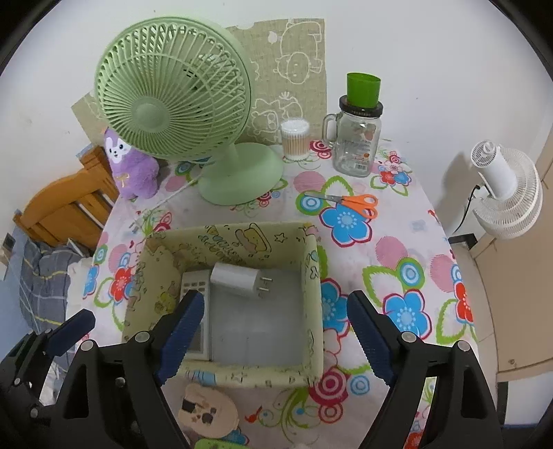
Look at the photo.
Does the spot at (435, 125) lie beyond 0.8m of the camera?
(A) Yes (B) No
Answer: B
What is the depth value of the spot at (248, 82)?
(A) 0.17m (B) 0.34m
Answer: A
Need depth of the spot at (217, 215) from the camera.
(A) 0.25m (B) 0.36m
Answer: B
Given the spot at (340, 304) and the spot at (205, 112), return the one closer to the camera.
(A) the spot at (340, 304) (B) the spot at (205, 112)
Answer: B
The spot at (328, 386) and the spot at (217, 215): distance?
(A) 0.44m (B) 0.31m
Answer: B
Tell me the distance from the viewpoint to the spot at (328, 386).
(A) 0.20m (B) 0.29m
Answer: A
